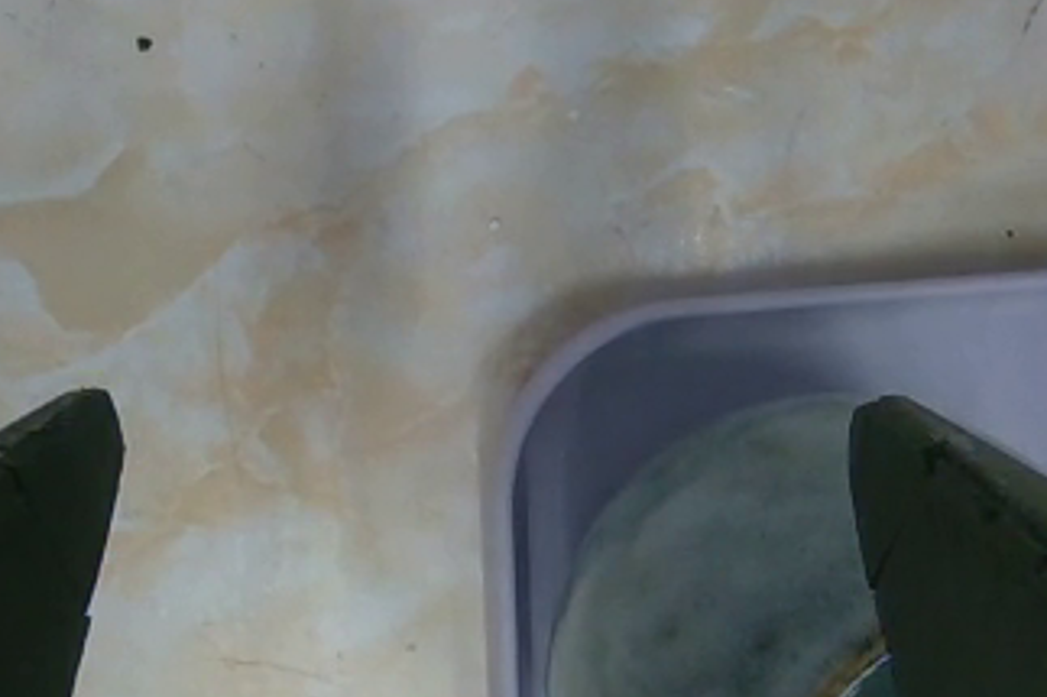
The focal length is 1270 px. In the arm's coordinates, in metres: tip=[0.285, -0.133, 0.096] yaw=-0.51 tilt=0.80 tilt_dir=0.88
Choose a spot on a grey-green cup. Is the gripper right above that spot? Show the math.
Grey-green cup: pixel (721, 656)
Spot straight below the gripper: (404, 336)
Offset right in the picture ≈ 0.034 m
Offset up in the picture ≈ -0.034 m
Picture right, in the arm's axes = (cos(yaw), sin(yaw)) = (cos(-0.51), sin(-0.51)) = (0.873, -0.488)
Picture up, in the arm's axes = (-sin(yaw), cos(yaw)) = (0.488, 0.873)
Move = offset right · picture right + offset up · picture up = 0.034 · (0.873, -0.488) + (-0.034) · (0.488, 0.873) = (0.013, -0.046) m
Goal = tip + move = (0.285, -0.133) + (0.013, -0.046) = (0.298, -0.179) m
Distance to move = √(0.013² + (-0.046)²) = 0.048 m
Lined up (within 0.02 m)? 0.048 ≥ 0.02, so no
